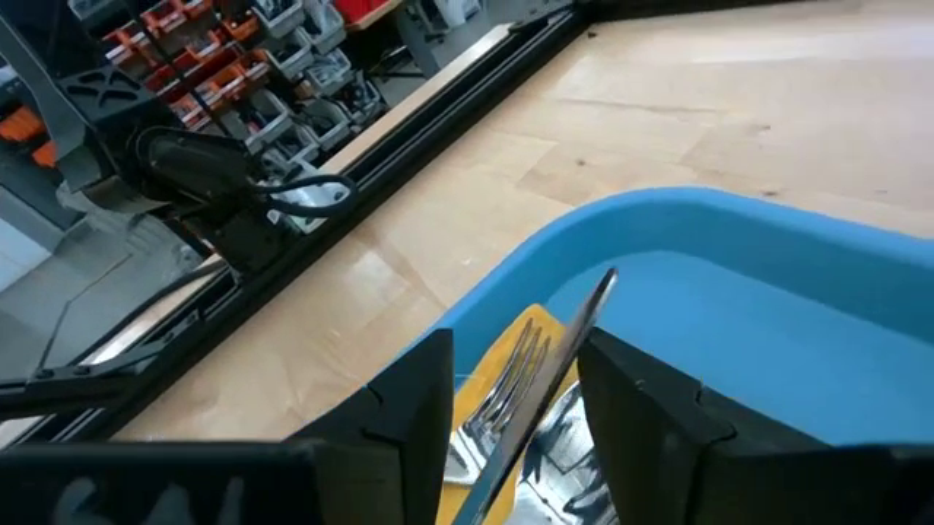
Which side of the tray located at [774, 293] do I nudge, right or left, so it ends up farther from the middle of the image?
left
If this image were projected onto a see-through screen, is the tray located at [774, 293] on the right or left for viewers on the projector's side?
right
